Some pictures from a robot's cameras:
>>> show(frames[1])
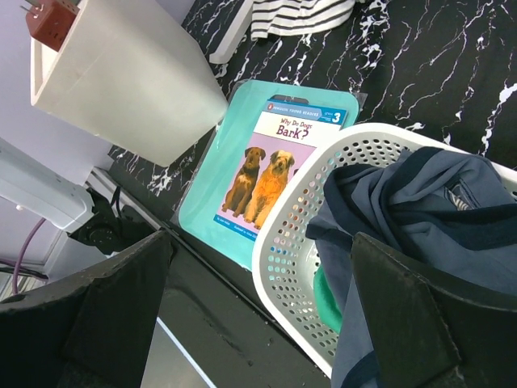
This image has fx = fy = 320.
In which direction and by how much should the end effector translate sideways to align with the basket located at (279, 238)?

About 2.4 centimeters right.

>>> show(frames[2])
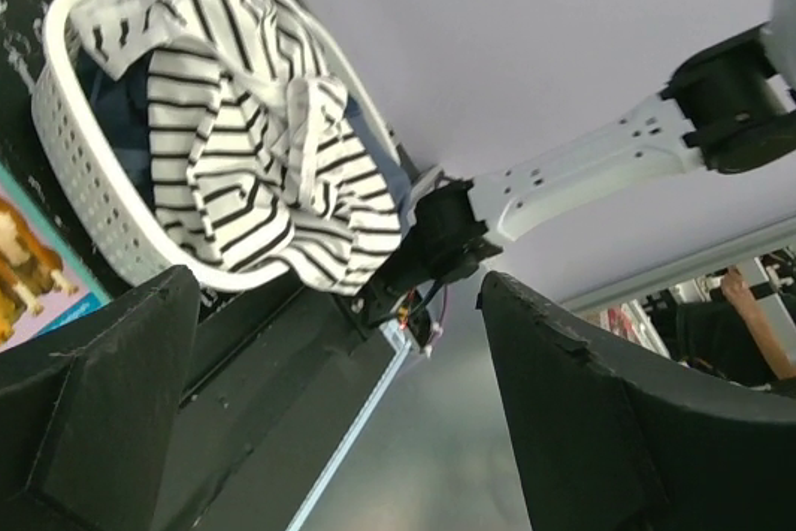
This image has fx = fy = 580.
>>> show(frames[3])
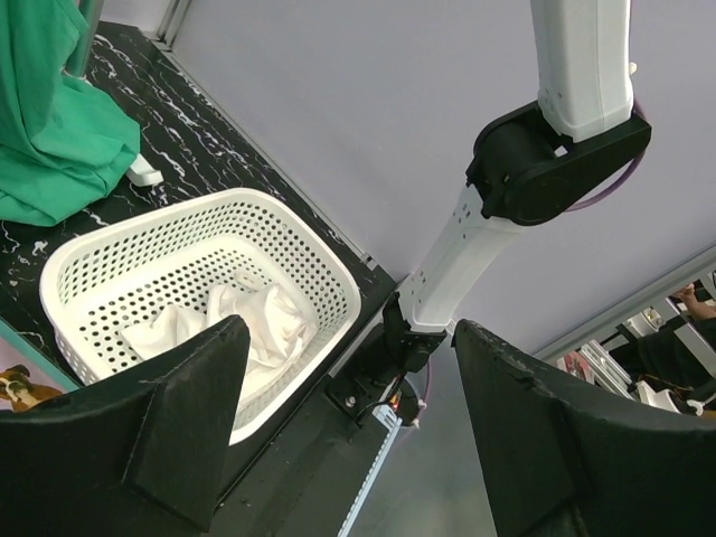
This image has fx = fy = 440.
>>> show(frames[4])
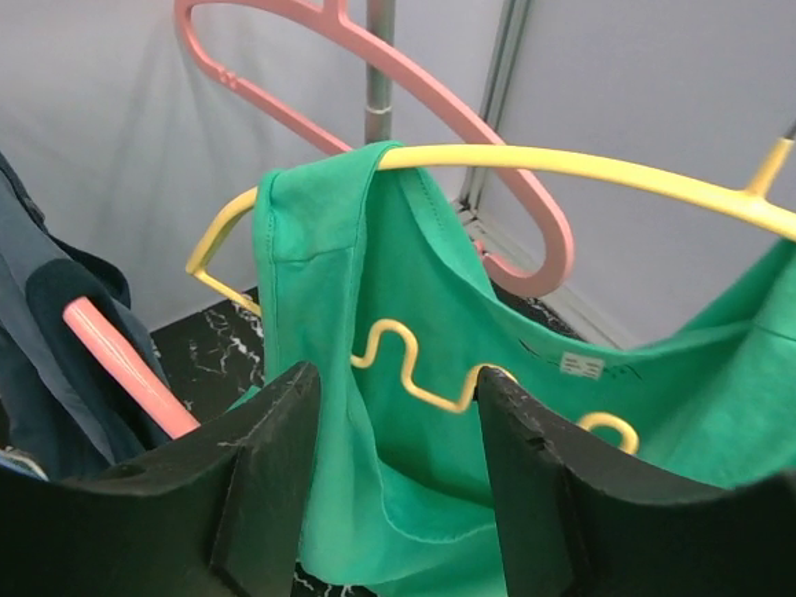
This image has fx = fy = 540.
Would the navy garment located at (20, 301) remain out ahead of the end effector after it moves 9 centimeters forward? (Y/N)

N

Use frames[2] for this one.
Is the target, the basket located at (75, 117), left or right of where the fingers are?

Pretty sure it's left.

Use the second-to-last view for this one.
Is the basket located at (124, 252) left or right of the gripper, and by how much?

24.9 centimeters left, approximately.

